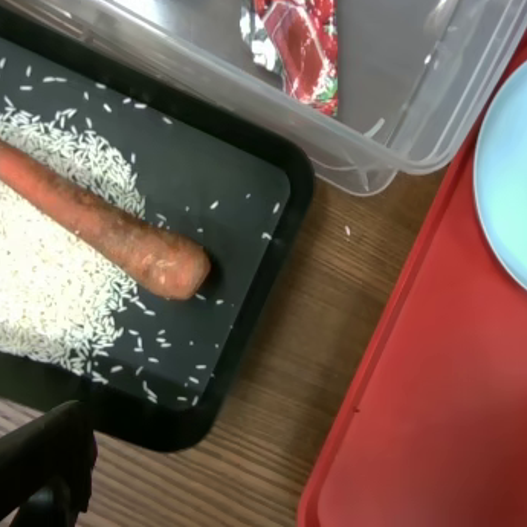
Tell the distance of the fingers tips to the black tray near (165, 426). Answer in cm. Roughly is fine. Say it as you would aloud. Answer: twenty-three centimetres
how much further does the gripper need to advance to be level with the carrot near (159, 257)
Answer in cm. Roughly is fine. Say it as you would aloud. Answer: seventeen centimetres
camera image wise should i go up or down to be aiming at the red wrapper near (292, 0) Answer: up
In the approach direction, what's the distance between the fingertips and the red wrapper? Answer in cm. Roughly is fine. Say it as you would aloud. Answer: twenty-six centimetres
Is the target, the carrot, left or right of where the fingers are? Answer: left
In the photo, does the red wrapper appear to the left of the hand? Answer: yes
